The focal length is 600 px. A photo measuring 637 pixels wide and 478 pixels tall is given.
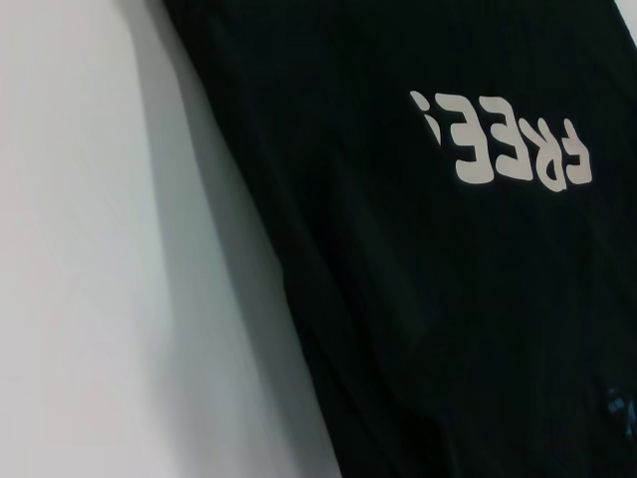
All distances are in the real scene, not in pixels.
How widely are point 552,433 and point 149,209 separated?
0.695 feet

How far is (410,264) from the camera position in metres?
0.259

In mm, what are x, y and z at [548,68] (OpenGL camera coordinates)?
(162, 119, -419)

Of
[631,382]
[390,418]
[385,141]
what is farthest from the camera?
[631,382]

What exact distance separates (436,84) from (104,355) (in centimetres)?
23.1

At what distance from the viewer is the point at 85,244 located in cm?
19.1

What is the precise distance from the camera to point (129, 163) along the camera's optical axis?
0.689 feet

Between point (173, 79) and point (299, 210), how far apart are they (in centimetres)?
7.0

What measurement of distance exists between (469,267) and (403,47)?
126 millimetres

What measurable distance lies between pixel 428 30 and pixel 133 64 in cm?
18.7

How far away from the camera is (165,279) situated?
0.665 ft

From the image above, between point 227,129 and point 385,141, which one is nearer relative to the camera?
point 227,129

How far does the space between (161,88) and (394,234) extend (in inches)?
4.41

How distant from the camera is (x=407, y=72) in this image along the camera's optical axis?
12.54 inches

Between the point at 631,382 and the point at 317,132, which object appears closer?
the point at 317,132

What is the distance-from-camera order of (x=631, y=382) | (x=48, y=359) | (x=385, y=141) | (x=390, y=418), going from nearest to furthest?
(x=48, y=359) → (x=390, y=418) → (x=385, y=141) → (x=631, y=382)

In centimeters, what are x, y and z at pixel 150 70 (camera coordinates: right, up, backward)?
(-6.0, 6.5, -22.9)

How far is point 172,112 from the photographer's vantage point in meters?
0.228

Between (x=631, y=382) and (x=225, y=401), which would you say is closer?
(x=225, y=401)

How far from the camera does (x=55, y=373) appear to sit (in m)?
0.173

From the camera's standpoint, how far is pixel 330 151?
0.852ft

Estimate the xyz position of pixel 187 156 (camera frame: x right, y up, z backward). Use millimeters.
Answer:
(-46, 32, -225)

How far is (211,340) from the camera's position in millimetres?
205
